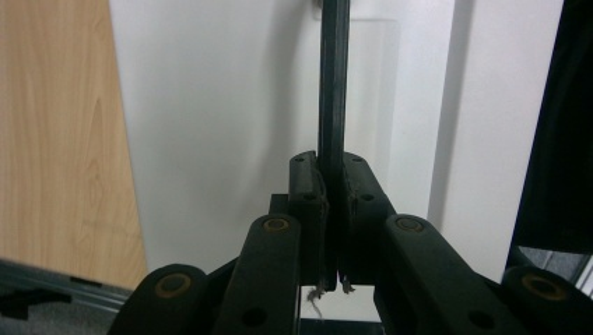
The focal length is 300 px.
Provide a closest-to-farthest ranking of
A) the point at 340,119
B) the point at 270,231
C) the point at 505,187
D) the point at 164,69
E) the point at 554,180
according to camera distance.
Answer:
the point at 270,231 → the point at 340,119 → the point at 505,187 → the point at 164,69 → the point at 554,180

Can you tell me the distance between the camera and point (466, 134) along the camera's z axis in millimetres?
265

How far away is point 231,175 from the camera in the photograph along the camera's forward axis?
1.156 ft

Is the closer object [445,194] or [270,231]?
[270,231]

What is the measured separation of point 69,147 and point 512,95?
1.525ft

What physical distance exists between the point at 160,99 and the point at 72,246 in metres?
0.234

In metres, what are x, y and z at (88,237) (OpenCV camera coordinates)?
(-0.266, 0.090, 0.386)

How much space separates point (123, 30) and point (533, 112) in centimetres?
39.5

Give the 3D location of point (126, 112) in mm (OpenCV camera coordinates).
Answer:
(-190, -62, 338)

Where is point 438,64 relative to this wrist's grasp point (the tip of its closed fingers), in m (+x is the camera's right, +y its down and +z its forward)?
(0.112, -0.096, 0.146)

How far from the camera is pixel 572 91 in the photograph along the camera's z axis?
323 mm

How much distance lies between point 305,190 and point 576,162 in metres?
0.395

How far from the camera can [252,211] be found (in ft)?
1.186

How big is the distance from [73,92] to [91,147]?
63mm

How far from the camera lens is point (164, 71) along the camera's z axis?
1.056 ft

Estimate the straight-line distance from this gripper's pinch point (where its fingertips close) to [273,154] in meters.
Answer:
0.232

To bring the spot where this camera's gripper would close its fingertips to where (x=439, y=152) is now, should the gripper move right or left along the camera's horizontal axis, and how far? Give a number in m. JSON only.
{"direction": "right", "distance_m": 0.121}

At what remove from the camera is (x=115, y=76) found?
1.094 feet

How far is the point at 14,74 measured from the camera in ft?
1.108

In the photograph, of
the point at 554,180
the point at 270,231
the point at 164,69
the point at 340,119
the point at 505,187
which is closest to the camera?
the point at 270,231

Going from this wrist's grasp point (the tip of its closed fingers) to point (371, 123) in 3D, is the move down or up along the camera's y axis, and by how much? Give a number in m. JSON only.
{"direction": "up", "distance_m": 0.048}

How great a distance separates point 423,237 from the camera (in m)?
0.070

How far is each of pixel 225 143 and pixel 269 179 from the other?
0.210ft

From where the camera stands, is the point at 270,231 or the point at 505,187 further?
the point at 505,187

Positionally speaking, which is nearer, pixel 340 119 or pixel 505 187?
pixel 340 119

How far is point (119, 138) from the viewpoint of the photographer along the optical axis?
0.352 meters

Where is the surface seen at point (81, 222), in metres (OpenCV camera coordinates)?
(-0.272, 0.070, 0.382)
